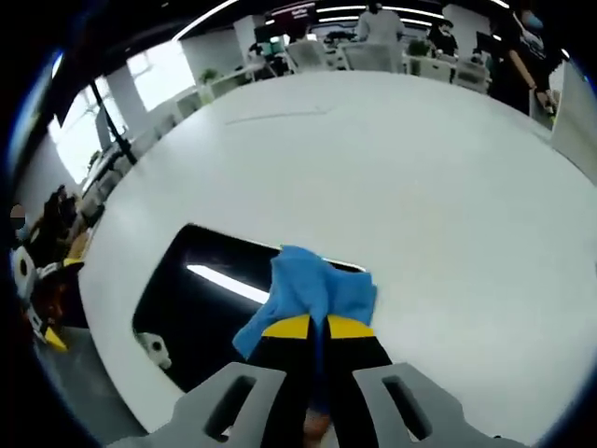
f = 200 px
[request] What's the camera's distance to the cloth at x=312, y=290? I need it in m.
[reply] Approx. 0.114 metres
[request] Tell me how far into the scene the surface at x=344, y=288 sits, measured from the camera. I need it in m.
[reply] Approx. 0.116 metres
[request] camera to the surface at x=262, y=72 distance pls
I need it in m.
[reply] Approx. 2.919 metres
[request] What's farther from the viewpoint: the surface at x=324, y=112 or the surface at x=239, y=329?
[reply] The surface at x=324, y=112
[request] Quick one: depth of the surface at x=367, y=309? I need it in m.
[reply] Approx. 0.115 metres
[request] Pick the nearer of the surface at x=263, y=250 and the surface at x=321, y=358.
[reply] The surface at x=321, y=358
